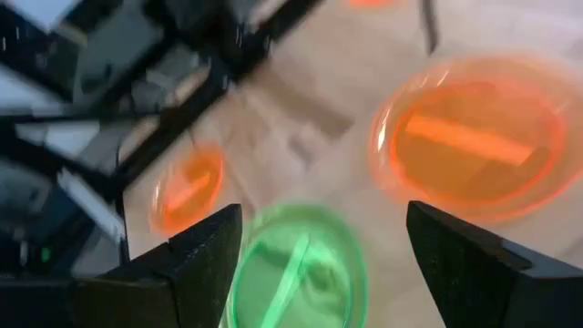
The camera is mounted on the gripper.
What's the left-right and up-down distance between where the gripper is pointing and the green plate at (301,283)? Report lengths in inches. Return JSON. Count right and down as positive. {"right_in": -0.3, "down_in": 5.3}
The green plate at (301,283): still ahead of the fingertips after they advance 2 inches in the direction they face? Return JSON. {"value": true}
